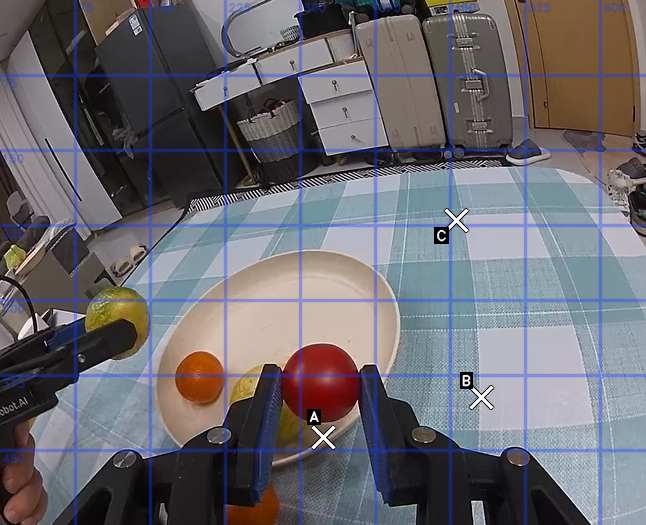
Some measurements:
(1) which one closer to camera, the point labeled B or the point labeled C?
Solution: the point labeled B
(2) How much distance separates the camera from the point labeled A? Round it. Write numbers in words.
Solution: seventeen centimetres
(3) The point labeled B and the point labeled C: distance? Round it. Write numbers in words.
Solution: twenty centimetres
